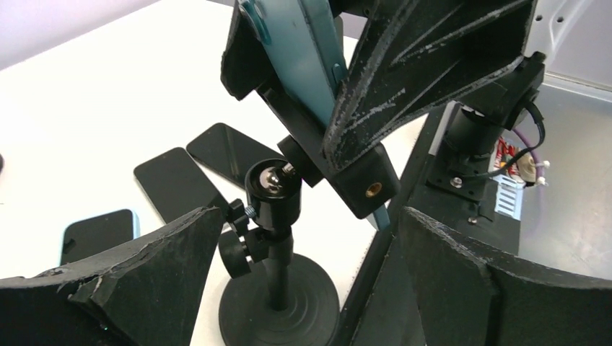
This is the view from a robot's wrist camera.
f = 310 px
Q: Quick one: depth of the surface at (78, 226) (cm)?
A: roughly 34.1 cm
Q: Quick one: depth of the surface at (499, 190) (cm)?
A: roughly 40.6 cm
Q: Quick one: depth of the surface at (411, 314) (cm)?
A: roughly 30.6 cm
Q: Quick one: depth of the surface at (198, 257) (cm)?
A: roughly 12.7 cm
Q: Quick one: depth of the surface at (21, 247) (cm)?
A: roughly 33.3 cm
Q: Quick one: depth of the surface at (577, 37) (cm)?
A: roughly 53.8 cm
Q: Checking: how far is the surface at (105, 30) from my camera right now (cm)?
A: roughly 66.3 cm
